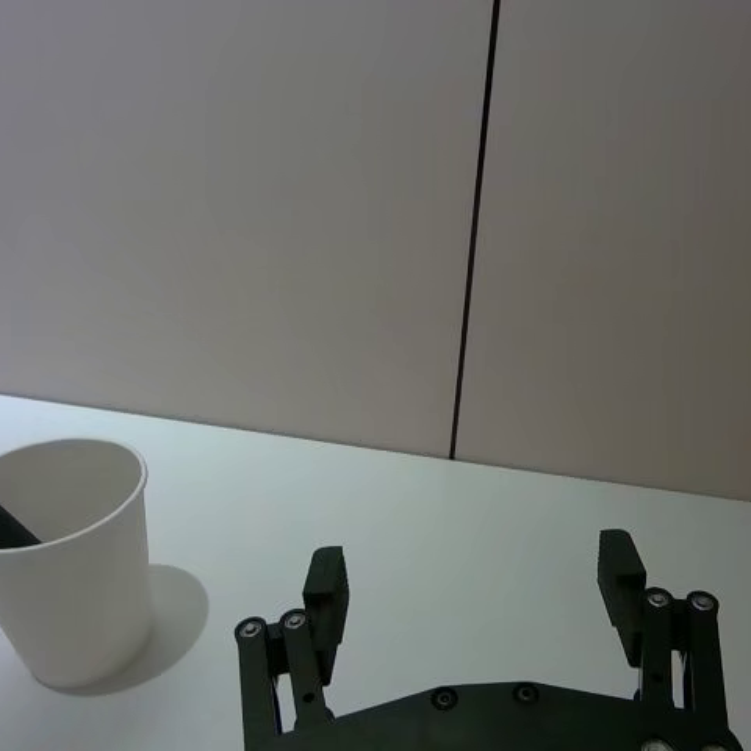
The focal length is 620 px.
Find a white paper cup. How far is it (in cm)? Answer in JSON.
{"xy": [71, 601], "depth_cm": 29.3}
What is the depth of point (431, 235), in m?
0.440
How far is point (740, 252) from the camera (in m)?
0.413
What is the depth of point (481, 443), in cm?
52.4
